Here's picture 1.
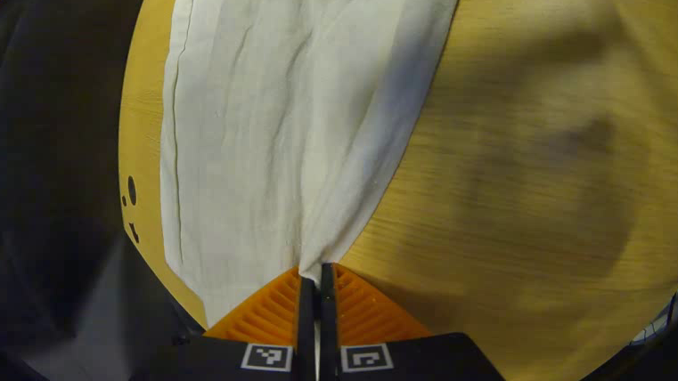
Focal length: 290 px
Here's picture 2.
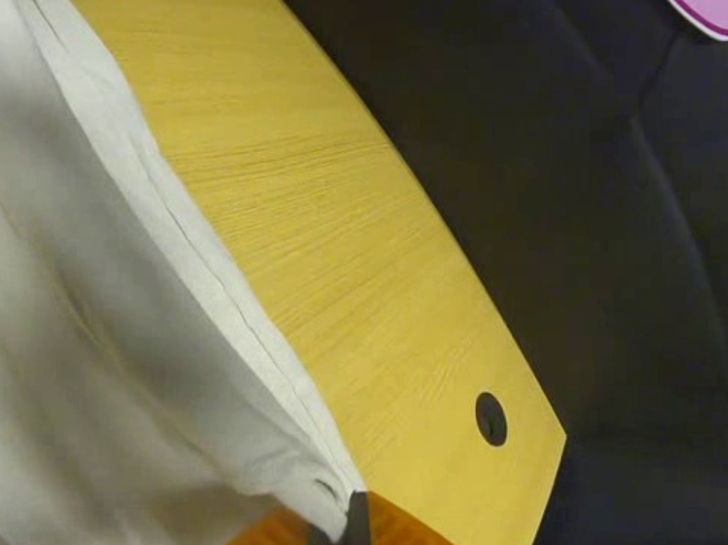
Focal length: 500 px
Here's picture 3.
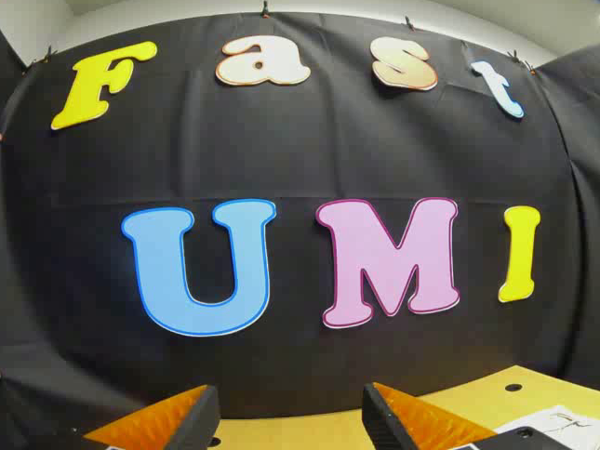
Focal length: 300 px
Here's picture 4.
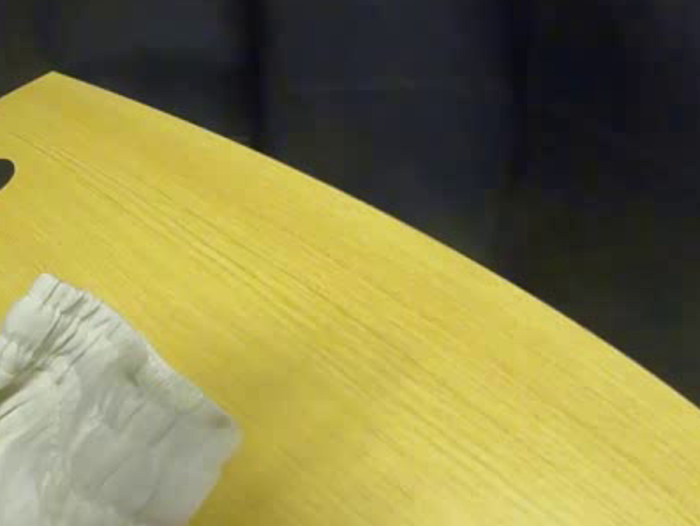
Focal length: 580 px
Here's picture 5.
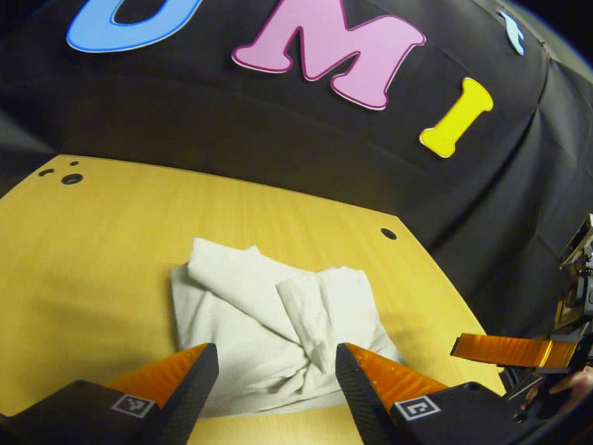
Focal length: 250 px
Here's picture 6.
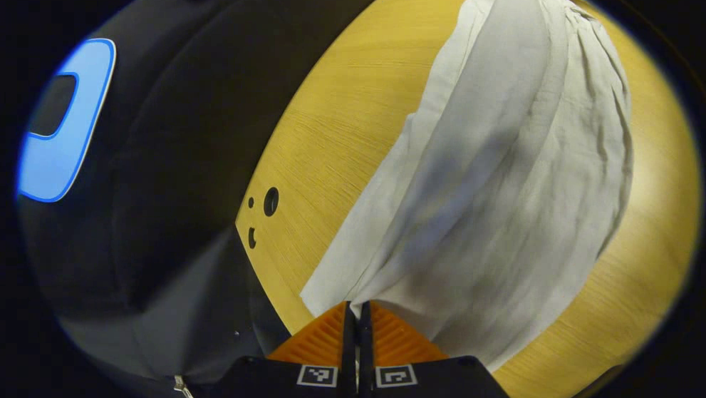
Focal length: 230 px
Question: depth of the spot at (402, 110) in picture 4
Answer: 51.4 cm

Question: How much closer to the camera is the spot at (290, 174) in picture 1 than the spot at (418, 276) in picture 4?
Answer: 9.5 cm

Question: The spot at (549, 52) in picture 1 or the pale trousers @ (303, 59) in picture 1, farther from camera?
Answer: the pale trousers @ (303, 59) in picture 1

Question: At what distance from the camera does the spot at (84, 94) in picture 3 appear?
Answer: 61.4 cm

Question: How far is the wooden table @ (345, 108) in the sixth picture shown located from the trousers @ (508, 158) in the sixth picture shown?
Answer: 24.8 cm

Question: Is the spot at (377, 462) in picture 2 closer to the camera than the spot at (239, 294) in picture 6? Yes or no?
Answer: yes

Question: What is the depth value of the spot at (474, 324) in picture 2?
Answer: 44.0 cm

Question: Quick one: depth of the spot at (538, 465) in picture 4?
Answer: 18.9 cm

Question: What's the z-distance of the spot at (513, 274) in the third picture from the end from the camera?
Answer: 58.2 cm

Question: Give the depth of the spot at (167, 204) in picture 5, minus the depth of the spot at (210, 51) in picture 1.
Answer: 26.9 cm

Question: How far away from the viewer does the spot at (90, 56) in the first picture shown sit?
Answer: 33.8 cm

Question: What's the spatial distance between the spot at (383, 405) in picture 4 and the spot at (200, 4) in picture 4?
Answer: 47.9 cm

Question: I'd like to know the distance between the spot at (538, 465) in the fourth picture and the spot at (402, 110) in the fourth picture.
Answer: 40.0 cm

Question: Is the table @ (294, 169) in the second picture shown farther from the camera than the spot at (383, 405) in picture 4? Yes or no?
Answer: yes

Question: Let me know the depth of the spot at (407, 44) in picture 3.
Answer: 78.5 cm

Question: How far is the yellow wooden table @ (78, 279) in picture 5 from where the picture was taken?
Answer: 24.1 cm

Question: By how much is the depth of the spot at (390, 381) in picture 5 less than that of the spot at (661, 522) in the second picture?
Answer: 33.3 cm

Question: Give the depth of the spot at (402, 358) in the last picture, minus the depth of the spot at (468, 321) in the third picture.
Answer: -63.1 cm

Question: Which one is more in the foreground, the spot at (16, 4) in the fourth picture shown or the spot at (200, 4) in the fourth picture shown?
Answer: the spot at (16, 4) in the fourth picture shown

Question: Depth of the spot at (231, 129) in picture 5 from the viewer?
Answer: 48.1 cm

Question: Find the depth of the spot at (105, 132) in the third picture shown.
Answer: 62.0 cm

